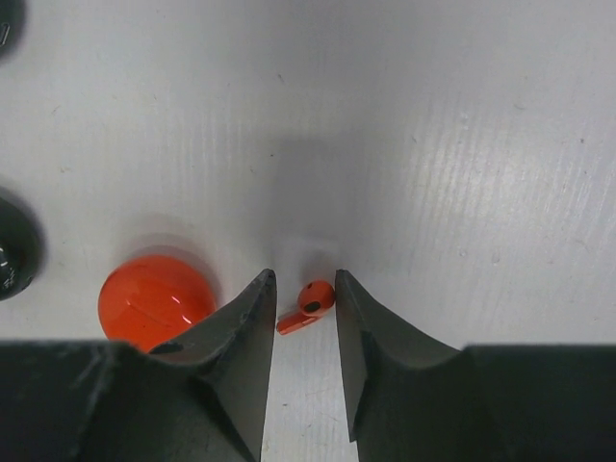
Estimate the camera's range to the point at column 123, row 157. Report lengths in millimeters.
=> Its depth is about 150 millimeters.
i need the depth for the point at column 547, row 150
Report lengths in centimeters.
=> It's roughly 12.8 centimeters from the lens.
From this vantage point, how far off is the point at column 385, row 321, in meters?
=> Depth: 0.092 meters.
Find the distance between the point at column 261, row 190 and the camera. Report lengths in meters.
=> Depth: 0.146 meters.
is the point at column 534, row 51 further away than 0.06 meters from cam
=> Yes
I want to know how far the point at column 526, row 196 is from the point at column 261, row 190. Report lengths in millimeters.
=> Roughly 98 millimeters.
